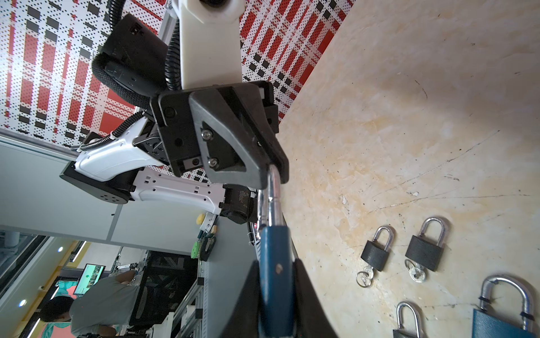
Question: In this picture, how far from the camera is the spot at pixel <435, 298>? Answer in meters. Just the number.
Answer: 0.219

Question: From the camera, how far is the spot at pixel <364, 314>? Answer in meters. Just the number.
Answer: 0.273

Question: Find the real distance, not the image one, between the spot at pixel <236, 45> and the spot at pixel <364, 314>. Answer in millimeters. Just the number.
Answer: 352

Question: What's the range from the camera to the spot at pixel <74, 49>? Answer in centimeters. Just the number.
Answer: 51.0

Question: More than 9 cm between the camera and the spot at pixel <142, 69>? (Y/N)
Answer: Y

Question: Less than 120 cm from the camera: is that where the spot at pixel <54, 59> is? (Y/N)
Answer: Y

